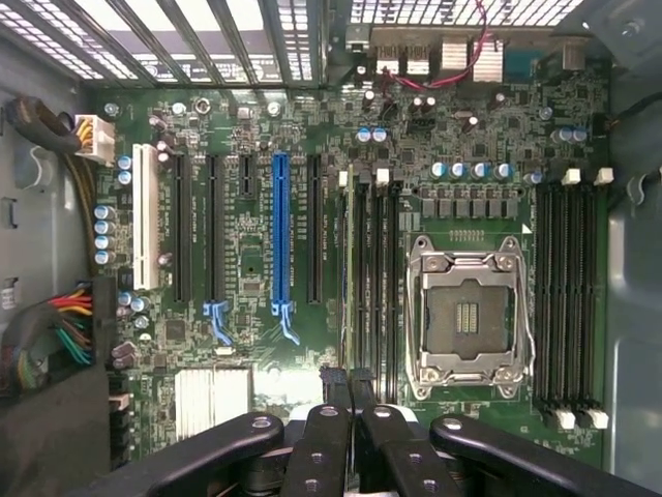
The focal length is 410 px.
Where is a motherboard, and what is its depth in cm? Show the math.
Position in the image: (403, 235)
Endpoints: (100, 266), (605, 263)
Apparent size = √((605 − 100)² + (266 − 263)²) = 505 px
True size ≈ 31.9 cm
Depth = focal length × true size / apparent size = 410 × 31.9 / 505 = 25.9 cm
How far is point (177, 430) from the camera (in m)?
0.247
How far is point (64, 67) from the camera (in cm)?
22.1
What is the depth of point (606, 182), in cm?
24.2
